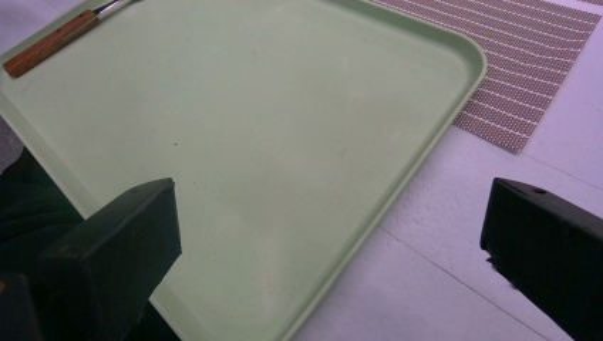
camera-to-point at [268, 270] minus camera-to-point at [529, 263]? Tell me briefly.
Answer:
By about 0.101 metres.
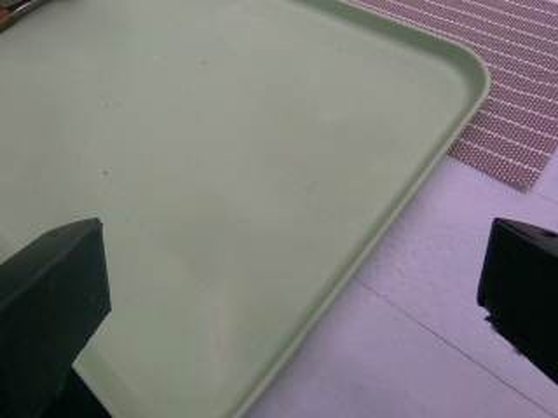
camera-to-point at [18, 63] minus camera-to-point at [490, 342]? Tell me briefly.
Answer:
By about 0.115 metres.
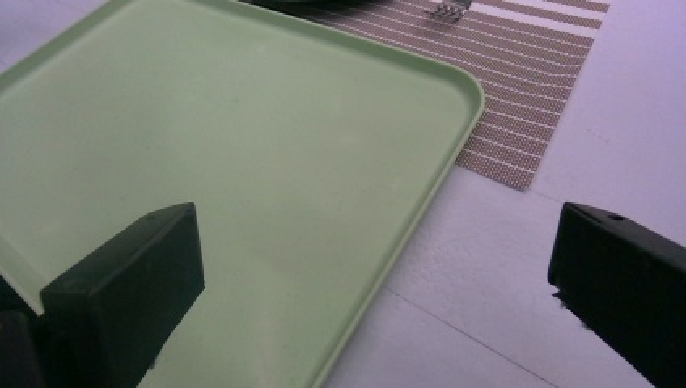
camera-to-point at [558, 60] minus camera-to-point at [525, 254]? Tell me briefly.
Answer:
By about 0.067 metres.
